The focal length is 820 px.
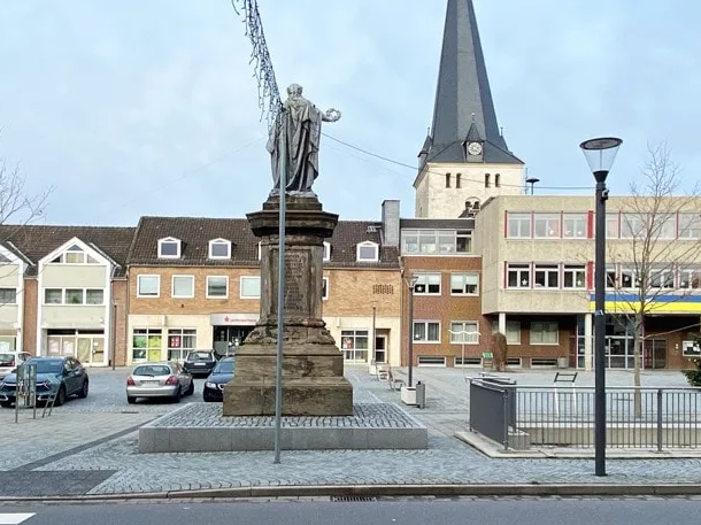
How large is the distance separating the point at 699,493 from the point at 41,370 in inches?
869

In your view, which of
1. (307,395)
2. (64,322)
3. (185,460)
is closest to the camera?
(185,460)

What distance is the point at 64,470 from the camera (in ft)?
37.4

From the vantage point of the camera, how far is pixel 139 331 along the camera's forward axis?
1988 inches

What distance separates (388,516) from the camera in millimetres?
8515

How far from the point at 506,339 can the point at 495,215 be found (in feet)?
24.3

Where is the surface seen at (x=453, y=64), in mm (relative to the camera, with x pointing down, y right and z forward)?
(-19300, 10041, 79848)

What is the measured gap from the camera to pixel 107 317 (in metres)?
50.4

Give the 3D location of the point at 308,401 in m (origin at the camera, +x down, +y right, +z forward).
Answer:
(2.40, -0.72, 14.04)

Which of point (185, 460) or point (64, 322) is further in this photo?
point (64, 322)

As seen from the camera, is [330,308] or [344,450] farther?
[330,308]

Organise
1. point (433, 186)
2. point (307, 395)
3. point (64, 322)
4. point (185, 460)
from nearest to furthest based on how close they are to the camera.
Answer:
point (185, 460) < point (307, 395) < point (64, 322) < point (433, 186)

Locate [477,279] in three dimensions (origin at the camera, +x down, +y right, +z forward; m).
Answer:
(1.10, 8.12, 52.10)

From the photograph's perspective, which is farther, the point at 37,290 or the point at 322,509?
the point at 37,290

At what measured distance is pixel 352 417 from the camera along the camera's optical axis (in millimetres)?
14281

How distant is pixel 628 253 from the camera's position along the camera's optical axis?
45394mm

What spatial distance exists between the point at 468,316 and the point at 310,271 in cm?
3805

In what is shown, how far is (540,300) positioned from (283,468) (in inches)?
1526

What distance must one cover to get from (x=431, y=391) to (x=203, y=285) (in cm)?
2455

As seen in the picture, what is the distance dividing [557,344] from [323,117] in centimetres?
3899

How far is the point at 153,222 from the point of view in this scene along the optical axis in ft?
179

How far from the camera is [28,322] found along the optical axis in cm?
4999

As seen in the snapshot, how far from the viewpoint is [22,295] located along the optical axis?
164 feet
